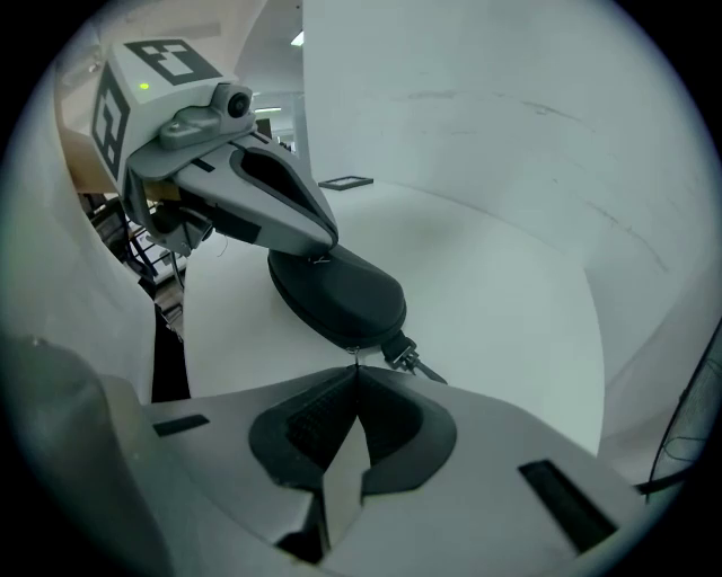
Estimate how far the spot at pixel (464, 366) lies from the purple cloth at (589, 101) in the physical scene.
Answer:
I can't answer that: there isn't a purple cloth in the photo.
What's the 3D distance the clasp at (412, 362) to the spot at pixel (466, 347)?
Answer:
Roughly 54 mm in a straight line.
